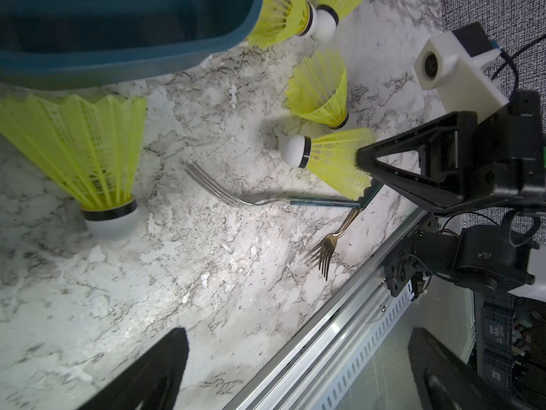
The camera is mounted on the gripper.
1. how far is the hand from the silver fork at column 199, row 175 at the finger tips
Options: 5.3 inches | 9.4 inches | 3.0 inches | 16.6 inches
5.3 inches
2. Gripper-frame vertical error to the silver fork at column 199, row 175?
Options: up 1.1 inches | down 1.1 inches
up 1.1 inches
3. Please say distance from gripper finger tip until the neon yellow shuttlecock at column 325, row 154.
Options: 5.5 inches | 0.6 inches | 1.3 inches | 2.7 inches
5.5 inches
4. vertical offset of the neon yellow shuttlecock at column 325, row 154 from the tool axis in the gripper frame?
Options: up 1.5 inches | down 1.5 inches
up 1.5 inches
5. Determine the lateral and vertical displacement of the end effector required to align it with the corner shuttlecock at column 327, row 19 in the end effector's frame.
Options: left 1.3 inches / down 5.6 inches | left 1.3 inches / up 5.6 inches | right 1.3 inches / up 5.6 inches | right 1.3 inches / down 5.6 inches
right 1.3 inches / up 5.6 inches
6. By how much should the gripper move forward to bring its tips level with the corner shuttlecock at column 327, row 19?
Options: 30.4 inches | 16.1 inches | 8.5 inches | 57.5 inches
8.5 inches
